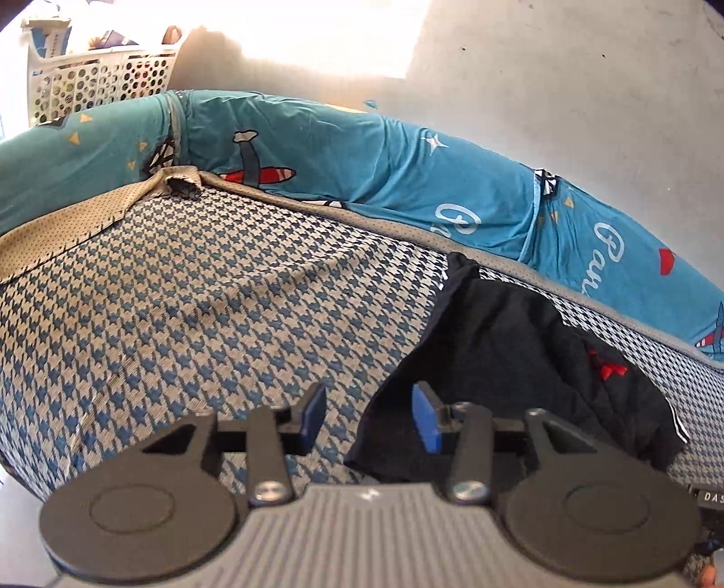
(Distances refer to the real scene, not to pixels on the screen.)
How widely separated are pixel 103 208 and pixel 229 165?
0.250 meters

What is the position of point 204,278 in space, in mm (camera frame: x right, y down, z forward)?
(-185, -38, 345)

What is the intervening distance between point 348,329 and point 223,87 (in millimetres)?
611

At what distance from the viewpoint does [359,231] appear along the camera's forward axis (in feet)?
1.673

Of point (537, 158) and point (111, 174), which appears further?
point (537, 158)

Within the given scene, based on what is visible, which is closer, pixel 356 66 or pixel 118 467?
pixel 118 467

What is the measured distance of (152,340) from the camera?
0.260m

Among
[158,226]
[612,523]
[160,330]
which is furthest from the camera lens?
[158,226]

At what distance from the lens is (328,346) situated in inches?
12.65

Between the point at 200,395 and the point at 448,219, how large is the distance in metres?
0.446

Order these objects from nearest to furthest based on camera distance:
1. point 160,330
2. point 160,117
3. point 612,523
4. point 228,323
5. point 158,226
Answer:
point 612,523, point 160,330, point 228,323, point 158,226, point 160,117

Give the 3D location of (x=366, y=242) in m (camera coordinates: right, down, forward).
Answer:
(-0.005, -0.100, 0.473)

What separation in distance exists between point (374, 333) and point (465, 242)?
0.272 m

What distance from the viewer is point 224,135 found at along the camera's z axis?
518 millimetres

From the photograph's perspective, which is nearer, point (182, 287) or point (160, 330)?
point (160, 330)

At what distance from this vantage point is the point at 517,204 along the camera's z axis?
50.4 cm

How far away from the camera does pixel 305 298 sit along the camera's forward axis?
366 mm

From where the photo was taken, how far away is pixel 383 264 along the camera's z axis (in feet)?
1.477

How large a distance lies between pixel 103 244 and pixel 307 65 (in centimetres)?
48.4

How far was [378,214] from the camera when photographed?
1.743 feet

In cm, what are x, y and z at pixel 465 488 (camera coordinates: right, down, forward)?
(1.9, 3.4, 5.8)

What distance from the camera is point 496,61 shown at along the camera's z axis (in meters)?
0.448

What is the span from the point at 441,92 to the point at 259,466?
63.5cm
